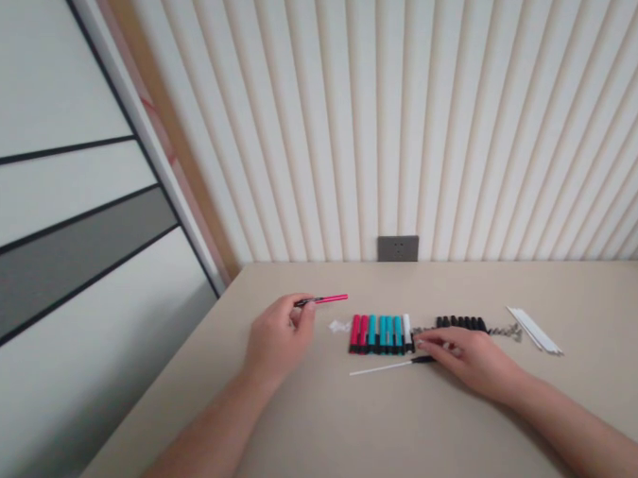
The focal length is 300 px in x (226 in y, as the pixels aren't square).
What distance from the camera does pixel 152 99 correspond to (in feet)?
1.622

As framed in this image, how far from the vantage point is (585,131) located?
0.403 m

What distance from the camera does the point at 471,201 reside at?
0.533 metres

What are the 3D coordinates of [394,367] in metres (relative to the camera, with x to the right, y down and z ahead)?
(0.105, 0.231, 0.415)

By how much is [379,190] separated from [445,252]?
0.246m

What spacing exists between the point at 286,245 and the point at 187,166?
0.878 feet

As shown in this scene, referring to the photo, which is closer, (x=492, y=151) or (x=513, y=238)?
(x=492, y=151)

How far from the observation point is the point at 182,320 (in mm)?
661

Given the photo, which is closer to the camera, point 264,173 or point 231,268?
point 264,173

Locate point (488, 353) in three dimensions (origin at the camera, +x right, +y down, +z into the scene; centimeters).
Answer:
(19.9, 18.0, 33.2)

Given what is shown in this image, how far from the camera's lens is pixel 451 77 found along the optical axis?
1.280 feet

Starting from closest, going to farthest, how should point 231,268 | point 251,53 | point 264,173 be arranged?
1. point 251,53
2. point 264,173
3. point 231,268

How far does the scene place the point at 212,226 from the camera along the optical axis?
26.82 inches

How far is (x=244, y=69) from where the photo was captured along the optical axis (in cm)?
43.9

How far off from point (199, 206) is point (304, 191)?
209 millimetres

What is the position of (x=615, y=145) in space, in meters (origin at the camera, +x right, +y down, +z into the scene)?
(0.518, -0.218, 0.410)

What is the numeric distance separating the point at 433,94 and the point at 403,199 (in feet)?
0.788

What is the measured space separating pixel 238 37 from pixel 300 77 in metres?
0.095

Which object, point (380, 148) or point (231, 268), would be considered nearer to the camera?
point (380, 148)

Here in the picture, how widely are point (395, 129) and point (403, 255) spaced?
0.352m

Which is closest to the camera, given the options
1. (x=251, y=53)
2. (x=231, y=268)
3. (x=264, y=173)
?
(x=251, y=53)

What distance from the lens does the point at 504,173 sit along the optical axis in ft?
1.578

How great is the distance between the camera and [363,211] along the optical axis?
1.934ft
